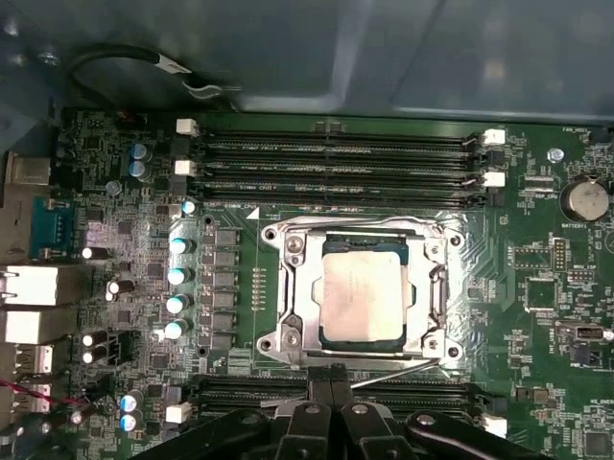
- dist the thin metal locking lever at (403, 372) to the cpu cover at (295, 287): 69mm
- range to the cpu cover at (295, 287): 187mm
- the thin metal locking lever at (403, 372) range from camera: 188mm
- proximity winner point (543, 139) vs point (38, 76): Point (38, 76)
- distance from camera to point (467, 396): 185mm
